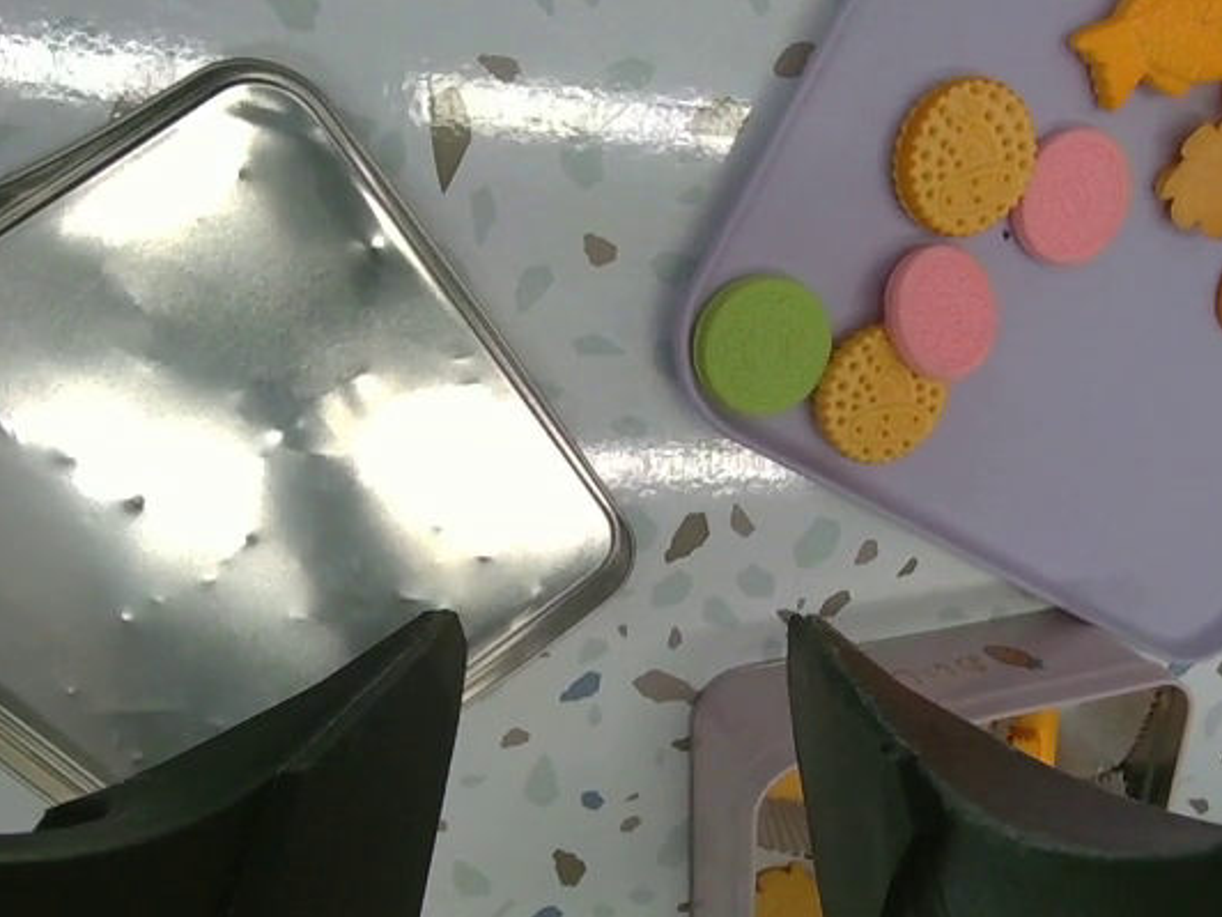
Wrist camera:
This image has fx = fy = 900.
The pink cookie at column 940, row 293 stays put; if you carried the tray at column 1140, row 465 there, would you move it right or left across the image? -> left
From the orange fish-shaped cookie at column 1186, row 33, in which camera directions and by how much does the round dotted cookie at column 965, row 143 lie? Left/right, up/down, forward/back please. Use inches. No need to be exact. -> left: 3 inches / down: 2 inches / back: 0 inches
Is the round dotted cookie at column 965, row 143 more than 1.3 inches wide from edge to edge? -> yes
